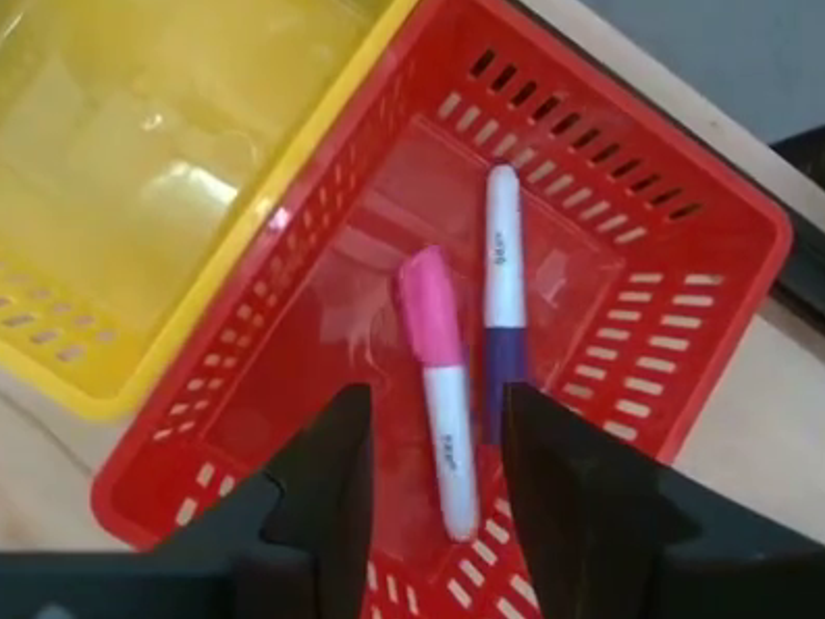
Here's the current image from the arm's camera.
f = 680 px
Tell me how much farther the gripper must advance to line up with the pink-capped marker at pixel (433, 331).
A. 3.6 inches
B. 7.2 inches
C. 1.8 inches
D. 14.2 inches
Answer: A.
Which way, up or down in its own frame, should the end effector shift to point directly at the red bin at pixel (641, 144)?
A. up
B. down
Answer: A.
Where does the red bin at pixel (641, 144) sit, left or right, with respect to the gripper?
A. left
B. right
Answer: B.
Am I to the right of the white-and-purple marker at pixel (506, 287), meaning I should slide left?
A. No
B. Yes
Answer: A.
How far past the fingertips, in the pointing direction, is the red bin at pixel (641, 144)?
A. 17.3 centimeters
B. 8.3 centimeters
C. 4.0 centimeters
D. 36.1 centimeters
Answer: B.
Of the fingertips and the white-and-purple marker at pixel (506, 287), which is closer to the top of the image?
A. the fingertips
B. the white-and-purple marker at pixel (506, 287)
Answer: B.
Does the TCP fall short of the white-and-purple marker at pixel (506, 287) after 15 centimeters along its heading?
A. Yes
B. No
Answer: B.
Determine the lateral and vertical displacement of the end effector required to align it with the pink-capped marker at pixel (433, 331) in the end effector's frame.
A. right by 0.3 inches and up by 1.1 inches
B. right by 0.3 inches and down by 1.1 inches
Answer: B.
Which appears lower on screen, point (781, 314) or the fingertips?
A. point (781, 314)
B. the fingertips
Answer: B.
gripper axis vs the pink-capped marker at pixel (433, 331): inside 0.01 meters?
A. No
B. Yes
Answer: A.
